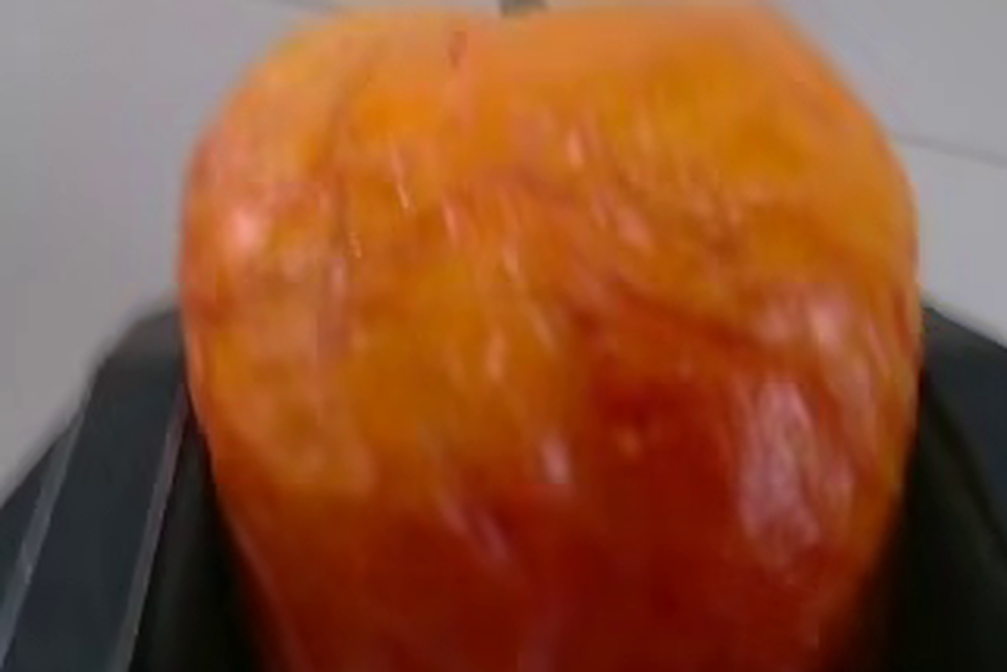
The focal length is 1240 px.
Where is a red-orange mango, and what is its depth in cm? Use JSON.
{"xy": [550, 463], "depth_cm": 5.9}
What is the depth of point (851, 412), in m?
0.062
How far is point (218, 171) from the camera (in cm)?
7.0
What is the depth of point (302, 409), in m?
0.062
